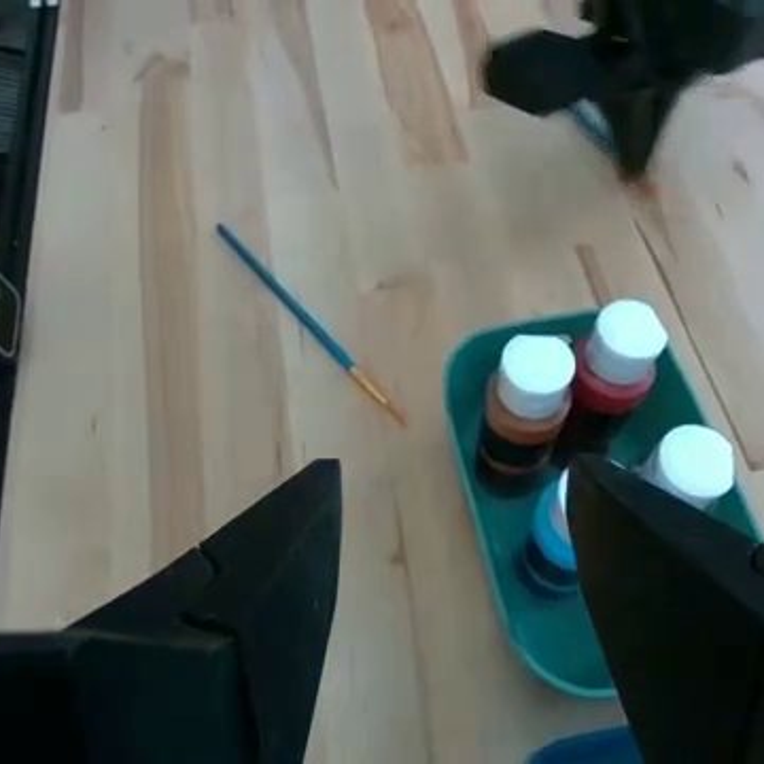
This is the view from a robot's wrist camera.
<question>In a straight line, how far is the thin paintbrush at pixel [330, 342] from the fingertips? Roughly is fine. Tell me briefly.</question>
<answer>0.27 m, roughly.</answer>
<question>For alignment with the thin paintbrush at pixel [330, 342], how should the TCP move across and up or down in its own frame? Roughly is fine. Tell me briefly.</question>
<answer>You'd move 0.05 m to the left and 0.06 m down.</answer>
